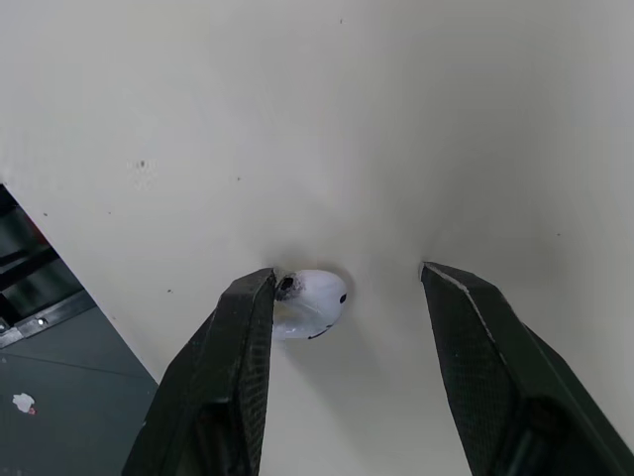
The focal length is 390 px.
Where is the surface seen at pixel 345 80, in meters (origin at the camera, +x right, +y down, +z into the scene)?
(0.006, -0.036, 0.090)

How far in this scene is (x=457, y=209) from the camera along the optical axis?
0.319 feet

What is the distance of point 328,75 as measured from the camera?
90 mm

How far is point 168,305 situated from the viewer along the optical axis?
0.118m

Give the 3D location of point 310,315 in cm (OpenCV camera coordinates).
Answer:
(-0.2, 2.1, 10.4)

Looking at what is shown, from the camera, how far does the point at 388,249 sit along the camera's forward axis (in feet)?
0.338

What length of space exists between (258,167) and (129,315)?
0.213ft

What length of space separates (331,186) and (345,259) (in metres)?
0.020

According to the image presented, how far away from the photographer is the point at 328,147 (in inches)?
3.76

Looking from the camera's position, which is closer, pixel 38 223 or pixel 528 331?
pixel 528 331

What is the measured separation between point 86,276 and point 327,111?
8.8 cm

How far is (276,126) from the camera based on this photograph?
95mm

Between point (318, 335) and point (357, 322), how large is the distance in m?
0.012

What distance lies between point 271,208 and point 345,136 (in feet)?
0.087

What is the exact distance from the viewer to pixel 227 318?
74 mm

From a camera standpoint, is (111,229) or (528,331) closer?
(528,331)

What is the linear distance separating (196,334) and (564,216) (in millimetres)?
89

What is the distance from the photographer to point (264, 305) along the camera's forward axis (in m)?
0.088

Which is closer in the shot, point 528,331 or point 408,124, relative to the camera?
point 528,331

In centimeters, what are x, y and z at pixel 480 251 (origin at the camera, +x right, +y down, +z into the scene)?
(4.2, 0.3, 10.0)

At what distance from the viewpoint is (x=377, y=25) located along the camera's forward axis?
0.278 ft
